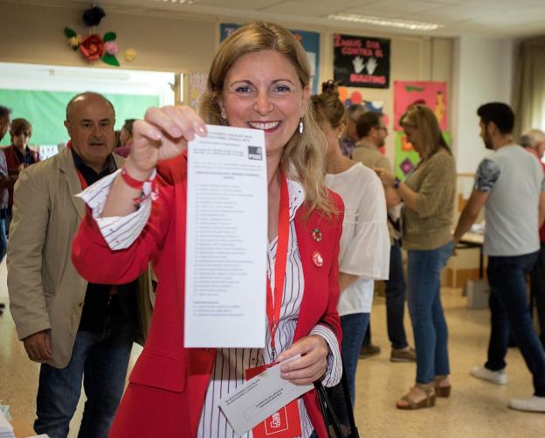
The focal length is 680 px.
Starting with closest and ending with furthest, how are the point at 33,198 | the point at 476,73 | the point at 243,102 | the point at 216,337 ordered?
the point at 216,337 < the point at 243,102 < the point at 33,198 < the point at 476,73

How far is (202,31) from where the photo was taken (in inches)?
266

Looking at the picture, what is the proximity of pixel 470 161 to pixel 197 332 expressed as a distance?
7.37 m

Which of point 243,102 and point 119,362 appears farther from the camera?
point 119,362

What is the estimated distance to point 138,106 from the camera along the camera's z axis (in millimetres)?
10570

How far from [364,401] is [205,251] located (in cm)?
324

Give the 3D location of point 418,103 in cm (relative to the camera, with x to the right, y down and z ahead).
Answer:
(86, -68, 401)

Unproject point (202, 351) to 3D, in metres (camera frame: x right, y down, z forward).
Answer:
(-0.14, 0.27, 1.36)

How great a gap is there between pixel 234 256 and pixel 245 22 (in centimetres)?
625

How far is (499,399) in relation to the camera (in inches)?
163

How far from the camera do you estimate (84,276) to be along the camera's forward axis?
3.82ft

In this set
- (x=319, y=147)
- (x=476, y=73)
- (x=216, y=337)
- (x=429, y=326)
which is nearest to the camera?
(x=216, y=337)

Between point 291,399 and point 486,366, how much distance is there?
342 centimetres

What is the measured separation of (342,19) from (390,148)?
1.56m

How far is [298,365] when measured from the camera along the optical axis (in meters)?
1.39

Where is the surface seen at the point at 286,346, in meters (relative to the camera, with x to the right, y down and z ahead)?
(0.03, 0.28, 1.50)

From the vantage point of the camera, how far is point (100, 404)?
2.63m

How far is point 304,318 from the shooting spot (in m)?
1.47

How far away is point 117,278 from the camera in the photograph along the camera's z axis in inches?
46.5

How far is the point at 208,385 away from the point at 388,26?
6.55m

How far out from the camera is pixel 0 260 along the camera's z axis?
5.87m

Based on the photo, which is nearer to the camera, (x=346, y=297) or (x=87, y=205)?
(x=87, y=205)

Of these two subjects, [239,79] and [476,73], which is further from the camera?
[476,73]
